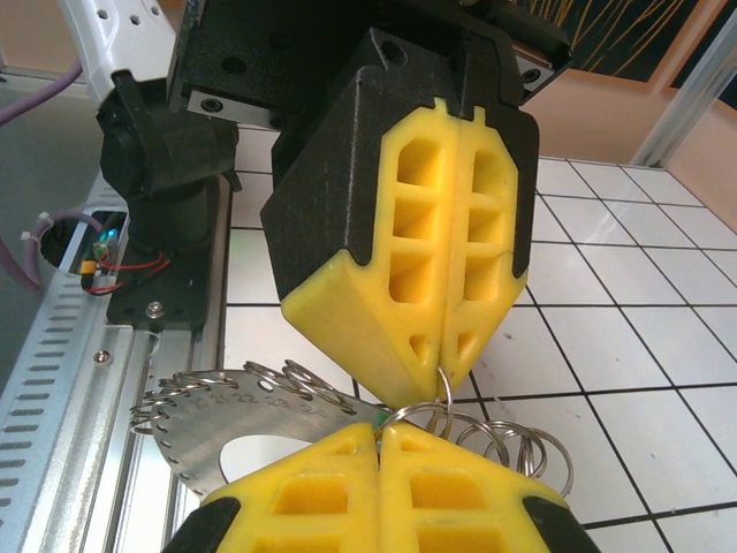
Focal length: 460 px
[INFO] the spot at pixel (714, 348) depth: 18.3 inches
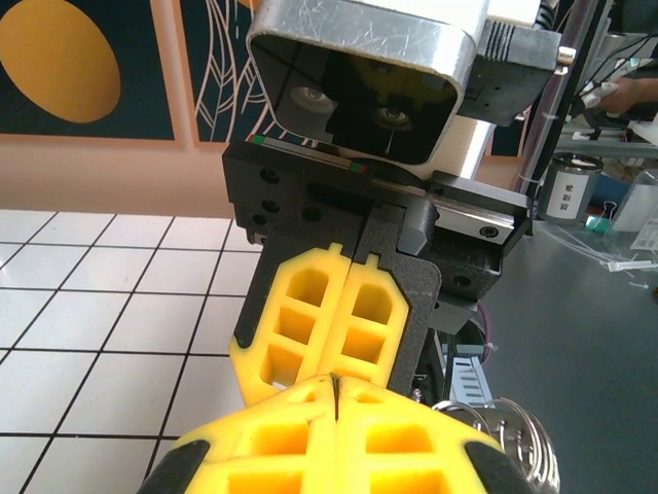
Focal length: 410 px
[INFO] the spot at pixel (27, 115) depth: 26.3 inches
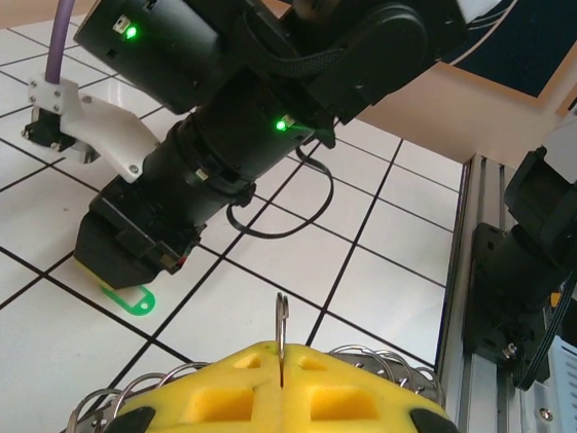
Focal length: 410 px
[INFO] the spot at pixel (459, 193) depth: 22.0 inches
